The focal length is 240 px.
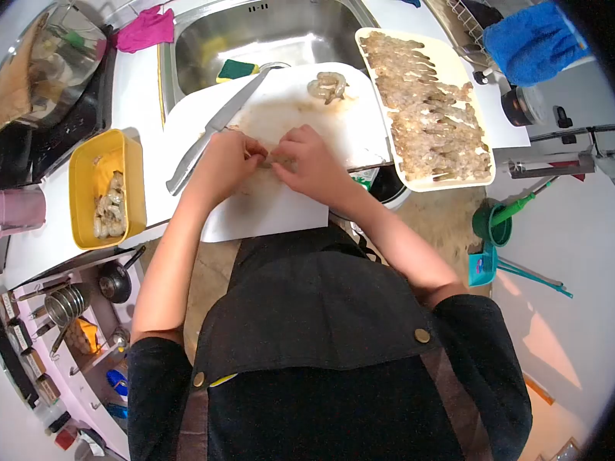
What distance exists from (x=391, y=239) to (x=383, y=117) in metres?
0.209

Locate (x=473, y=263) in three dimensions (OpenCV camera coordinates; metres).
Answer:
(1.221, 0.219, 1.394)

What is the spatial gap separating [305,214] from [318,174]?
76mm

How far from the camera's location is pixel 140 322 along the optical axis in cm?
22.3

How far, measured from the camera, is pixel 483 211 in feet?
4.557

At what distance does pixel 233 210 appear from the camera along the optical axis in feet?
1.130

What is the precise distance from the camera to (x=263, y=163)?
0.334 meters

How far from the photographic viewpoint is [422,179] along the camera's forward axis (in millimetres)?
369

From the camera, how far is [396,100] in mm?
355

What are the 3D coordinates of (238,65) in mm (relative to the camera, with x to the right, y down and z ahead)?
(-165, -438, 486)

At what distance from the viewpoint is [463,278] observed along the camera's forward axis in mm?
1394

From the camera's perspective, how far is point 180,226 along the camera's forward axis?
24.0 cm

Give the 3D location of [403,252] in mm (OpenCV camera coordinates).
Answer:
(131, 28, 302)

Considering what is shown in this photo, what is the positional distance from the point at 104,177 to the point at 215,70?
388 mm

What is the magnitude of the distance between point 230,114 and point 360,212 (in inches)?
9.87

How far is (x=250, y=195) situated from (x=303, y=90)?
7.84 inches

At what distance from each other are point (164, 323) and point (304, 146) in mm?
291

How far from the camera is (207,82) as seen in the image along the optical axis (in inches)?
18.93
